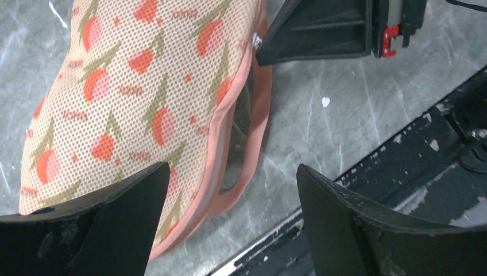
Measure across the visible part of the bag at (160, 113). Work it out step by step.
Actual span ≈ 19.7 cm
Edge pixels: (57, 77), (259, 148)
Span in the image = √((259 - 57)² + (148 - 77)²) = 214 px
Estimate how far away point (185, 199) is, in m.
0.201
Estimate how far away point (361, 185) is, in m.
0.264
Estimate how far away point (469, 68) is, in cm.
27.1
